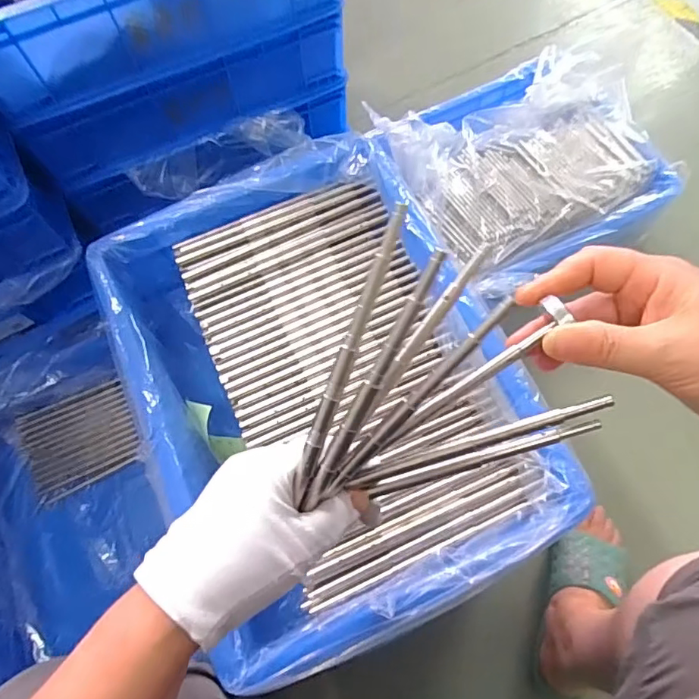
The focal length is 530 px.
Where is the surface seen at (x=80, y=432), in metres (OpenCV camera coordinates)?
(-0.401, 0.124, 0.788)

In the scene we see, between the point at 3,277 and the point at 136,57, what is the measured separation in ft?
0.939

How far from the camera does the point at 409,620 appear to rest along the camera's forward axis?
368 millimetres

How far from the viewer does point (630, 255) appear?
9.86 inches

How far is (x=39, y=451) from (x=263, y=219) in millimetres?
502

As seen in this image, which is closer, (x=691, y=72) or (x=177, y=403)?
(x=177, y=403)

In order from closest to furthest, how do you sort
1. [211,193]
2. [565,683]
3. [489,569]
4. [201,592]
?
[201,592] → [489,569] → [211,193] → [565,683]

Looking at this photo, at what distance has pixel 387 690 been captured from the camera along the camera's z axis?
24.59 inches

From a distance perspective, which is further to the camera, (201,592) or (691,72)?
(691,72)

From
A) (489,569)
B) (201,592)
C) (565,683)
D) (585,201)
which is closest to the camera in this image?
(201,592)

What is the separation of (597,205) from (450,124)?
0.244m

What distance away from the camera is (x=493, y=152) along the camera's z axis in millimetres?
760

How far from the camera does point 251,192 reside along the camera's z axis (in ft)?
1.703

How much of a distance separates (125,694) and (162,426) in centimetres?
23.0

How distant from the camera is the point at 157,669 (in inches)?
9.34

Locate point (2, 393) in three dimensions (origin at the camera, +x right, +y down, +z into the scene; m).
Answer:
(-0.432, 0.054, 0.658)

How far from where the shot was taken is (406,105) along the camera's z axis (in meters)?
1.002

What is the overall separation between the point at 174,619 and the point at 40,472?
637 millimetres

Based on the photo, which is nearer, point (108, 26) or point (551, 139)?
point (108, 26)

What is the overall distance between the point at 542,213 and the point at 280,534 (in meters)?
0.613

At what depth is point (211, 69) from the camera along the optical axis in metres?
0.615

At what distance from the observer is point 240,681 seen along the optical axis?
0.364 m

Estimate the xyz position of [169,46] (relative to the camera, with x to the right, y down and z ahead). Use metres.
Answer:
(-0.193, -0.324, 0.566)
